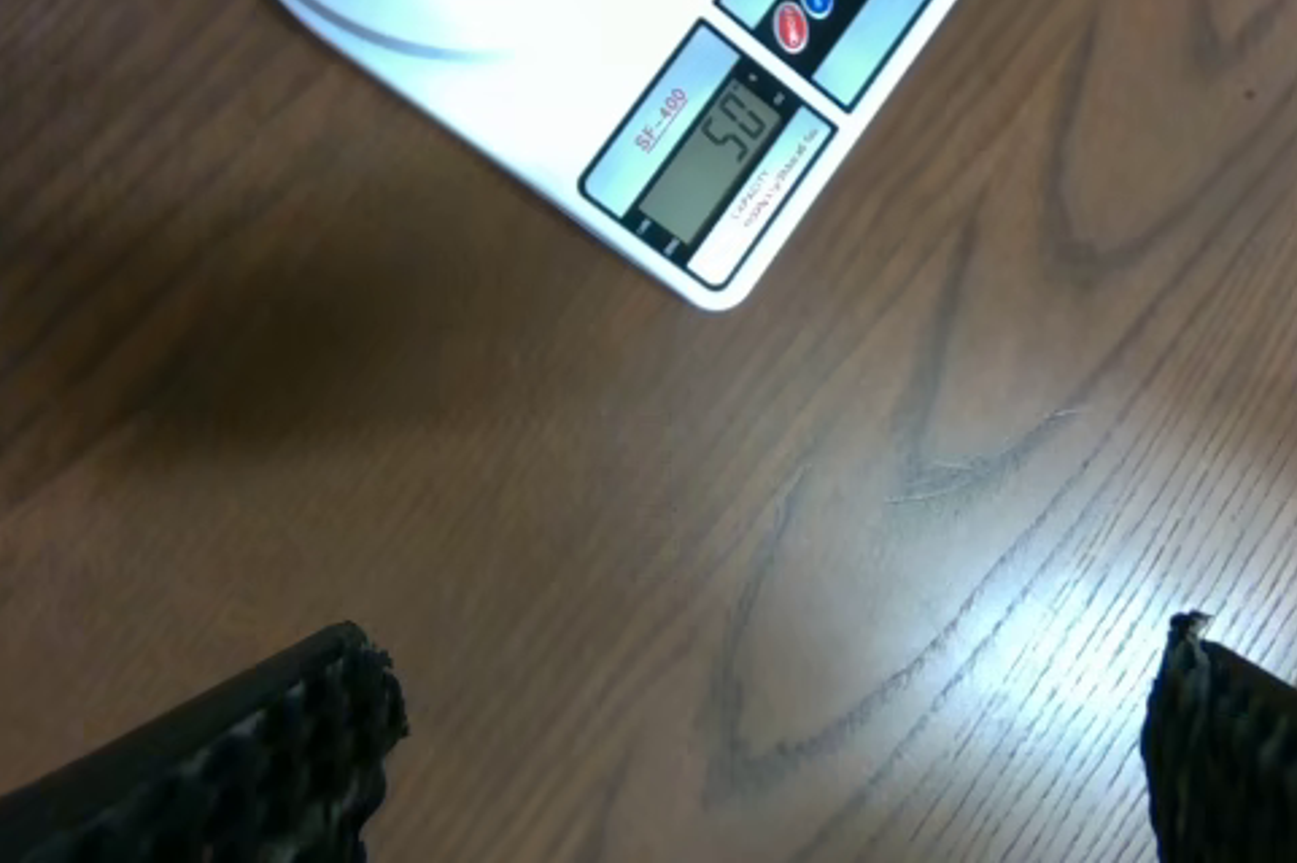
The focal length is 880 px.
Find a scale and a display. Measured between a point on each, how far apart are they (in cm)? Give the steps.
Scale: pixel (670, 76), depth ≈ 27.1 cm
Display: pixel (734, 130), depth ≈ 27.7 cm
Difference across the image ≈ 2.5 cm
Depth difference = 27.7 - 27.1 = 0.6 cm
Distance = sqrt(difference across the image^2 + depth difference^2) = sqrt(2.5^2 + 0.6^2) = 2.6 cm
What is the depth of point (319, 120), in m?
0.278
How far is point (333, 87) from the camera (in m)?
0.279
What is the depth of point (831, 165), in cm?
28.4
